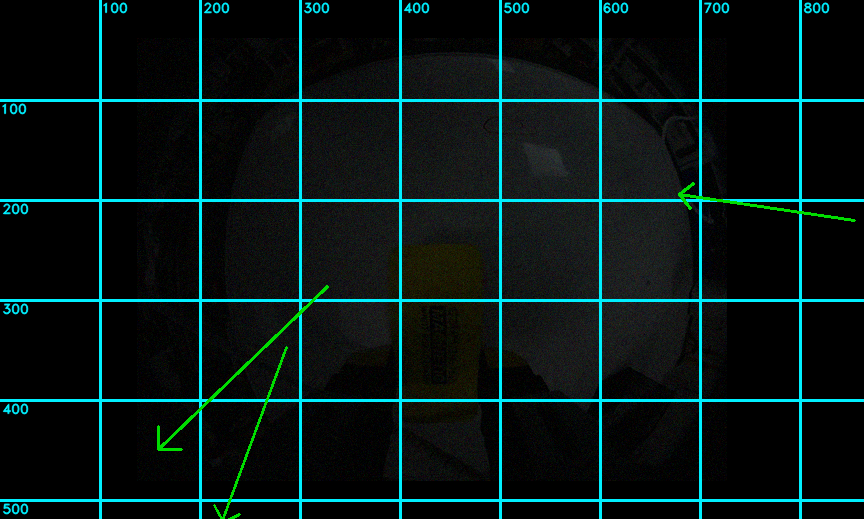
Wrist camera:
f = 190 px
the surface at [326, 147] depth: 14.6cm
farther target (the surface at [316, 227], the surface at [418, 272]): The surface at [316, 227]
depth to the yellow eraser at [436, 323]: 8.7cm
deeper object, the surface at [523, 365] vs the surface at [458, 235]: The surface at [458, 235]
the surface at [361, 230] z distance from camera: 14.3cm
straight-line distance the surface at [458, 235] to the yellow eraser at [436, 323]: 7.3cm
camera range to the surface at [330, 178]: 14.5cm
